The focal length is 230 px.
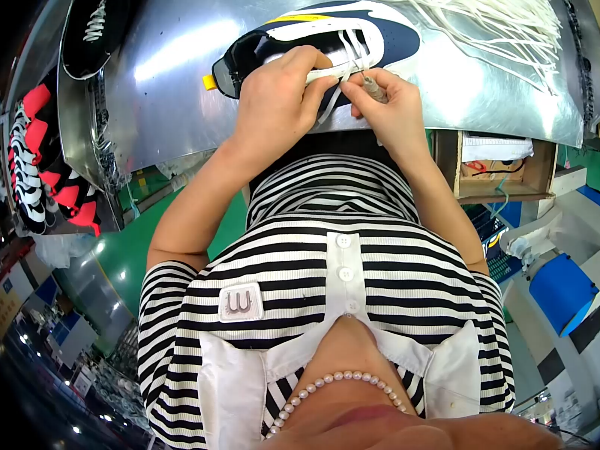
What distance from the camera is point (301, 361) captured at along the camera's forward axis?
148 millimetres

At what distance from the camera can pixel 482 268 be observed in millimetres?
246

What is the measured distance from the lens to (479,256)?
0.25m

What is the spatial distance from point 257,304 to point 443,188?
23.0cm

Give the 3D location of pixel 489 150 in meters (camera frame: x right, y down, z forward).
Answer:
(0.381, -0.151, 0.333)

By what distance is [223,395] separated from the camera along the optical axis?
128mm

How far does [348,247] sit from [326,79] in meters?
0.17

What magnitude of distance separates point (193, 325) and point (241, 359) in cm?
6.0

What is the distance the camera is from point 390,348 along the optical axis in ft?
0.48

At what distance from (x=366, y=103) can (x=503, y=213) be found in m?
0.73

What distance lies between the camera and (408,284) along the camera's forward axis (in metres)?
0.17

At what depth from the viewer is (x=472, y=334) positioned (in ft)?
0.42

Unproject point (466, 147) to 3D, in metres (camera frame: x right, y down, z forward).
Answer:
(0.326, -0.153, 0.349)

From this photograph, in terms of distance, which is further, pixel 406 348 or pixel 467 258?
pixel 467 258

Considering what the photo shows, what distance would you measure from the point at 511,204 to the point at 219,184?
833mm

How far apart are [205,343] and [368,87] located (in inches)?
11.02

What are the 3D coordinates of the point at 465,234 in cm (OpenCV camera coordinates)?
(21.1, 1.5, 24.2)

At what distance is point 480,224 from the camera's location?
2.983 ft

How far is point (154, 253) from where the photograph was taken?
27.7cm
